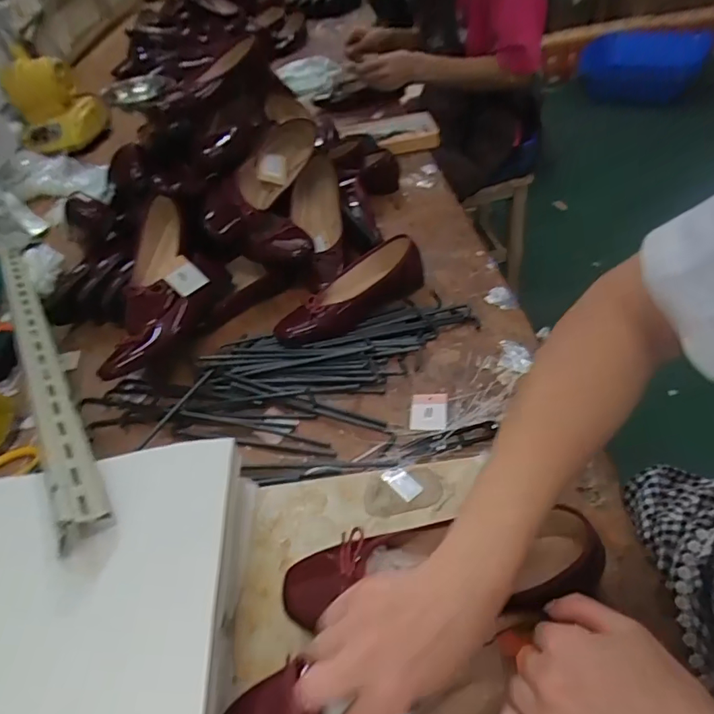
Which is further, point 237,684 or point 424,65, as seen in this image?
point 424,65

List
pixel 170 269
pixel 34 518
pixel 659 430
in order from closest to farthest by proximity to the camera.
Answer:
pixel 34 518 < pixel 659 430 < pixel 170 269

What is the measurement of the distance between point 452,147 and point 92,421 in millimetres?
962

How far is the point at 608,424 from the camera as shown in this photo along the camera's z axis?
0.338 m

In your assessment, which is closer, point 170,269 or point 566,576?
point 566,576

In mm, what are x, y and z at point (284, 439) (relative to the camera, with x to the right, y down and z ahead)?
(-79, 91, 543)

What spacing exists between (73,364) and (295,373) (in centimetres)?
32.5

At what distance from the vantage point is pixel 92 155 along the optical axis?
1233 millimetres

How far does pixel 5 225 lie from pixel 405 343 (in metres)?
0.753

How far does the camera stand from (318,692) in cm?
30.0

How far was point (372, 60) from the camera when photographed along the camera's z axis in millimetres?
984

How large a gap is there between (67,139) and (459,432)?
1.214 meters

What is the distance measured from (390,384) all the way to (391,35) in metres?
0.910

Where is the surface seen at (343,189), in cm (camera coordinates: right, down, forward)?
(-2.3, -27.5, 81.4)

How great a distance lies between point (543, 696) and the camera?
26.6 centimetres

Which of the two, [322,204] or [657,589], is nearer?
[657,589]

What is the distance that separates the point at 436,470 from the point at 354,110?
0.981 meters

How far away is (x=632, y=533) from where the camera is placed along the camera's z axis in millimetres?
425

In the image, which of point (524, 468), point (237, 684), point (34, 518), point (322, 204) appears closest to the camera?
point (524, 468)

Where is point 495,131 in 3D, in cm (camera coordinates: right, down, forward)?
(33.3, -54.3, 119.0)

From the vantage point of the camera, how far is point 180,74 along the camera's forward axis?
38.09 inches

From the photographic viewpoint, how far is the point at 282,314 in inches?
29.46

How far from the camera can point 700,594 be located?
0.357 meters
